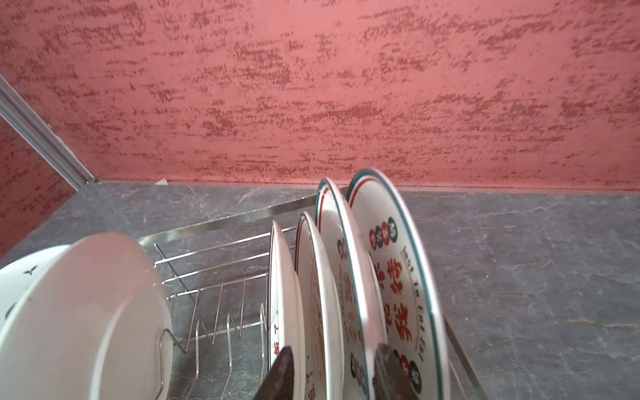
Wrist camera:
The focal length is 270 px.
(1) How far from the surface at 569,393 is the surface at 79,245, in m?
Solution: 0.412 meters
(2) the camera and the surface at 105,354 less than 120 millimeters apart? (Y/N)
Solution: N
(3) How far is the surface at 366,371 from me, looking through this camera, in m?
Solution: 0.091 meters
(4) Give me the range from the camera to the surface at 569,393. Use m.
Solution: 0.232 meters
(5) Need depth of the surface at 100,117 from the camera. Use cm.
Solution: 54.2 centimeters
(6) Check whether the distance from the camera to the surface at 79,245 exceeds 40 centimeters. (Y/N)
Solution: N
